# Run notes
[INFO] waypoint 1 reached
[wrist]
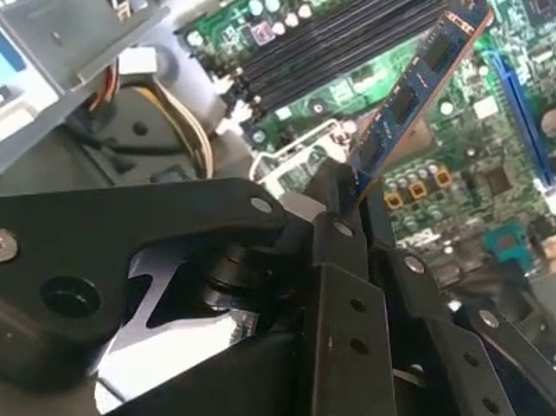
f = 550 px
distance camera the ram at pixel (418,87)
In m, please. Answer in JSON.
{"result_m": 0.137}
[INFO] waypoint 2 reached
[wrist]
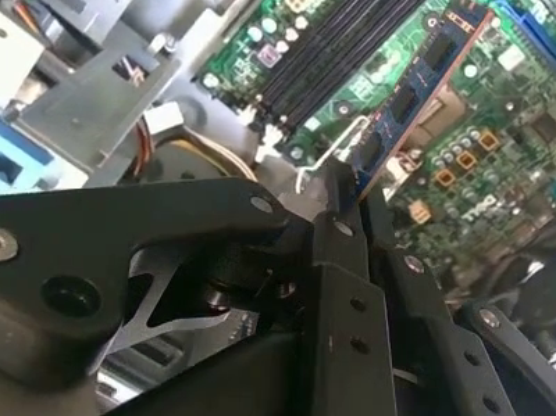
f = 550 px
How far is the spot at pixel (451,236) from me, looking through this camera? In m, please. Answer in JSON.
{"result_m": 0.390}
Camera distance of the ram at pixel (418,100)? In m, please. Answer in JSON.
{"result_m": 0.138}
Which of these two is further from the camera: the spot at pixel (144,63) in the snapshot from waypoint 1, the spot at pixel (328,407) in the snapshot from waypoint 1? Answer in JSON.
{"result": "spot at pixel (144,63) in the snapshot from waypoint 1"}
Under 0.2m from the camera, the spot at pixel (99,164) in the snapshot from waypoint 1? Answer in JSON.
{"result": false}
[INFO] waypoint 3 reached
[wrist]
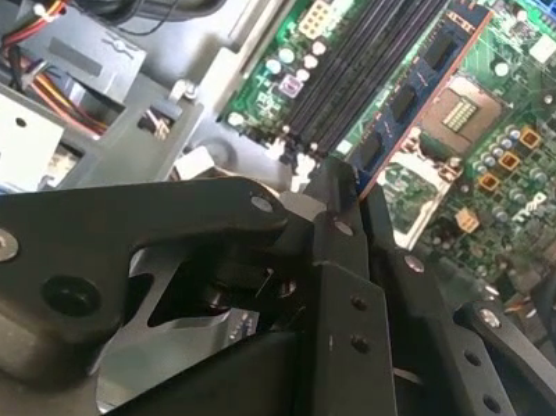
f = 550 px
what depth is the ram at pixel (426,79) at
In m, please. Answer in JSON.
{"result_m": 0.139}
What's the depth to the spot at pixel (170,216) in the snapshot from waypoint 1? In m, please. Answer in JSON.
{"result_m": 0.095}
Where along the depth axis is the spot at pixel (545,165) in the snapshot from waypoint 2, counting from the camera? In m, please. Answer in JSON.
{"result_m": 0.356}
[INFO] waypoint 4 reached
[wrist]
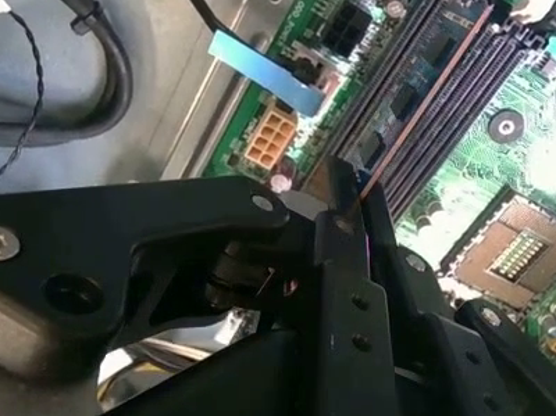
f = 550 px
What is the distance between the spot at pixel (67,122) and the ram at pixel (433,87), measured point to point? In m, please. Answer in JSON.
{"result_m": 0.126}
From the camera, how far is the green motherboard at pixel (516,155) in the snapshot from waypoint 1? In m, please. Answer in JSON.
{"result_m": 0.355}
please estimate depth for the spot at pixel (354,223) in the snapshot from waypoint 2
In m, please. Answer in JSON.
{"result_m": 0.125}
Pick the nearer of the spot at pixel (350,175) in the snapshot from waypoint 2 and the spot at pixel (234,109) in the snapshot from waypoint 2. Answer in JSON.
{"result": "spot at pixel (350,175) in the snapshot from waypoint 2"}
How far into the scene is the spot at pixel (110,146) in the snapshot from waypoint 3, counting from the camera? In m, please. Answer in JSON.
{"result_m": 0.260}
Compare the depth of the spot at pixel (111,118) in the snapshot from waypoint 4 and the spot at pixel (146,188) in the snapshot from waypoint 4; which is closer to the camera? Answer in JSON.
{"result": "spot at pixel (146,188) in the snapshot from waypoint 4"}
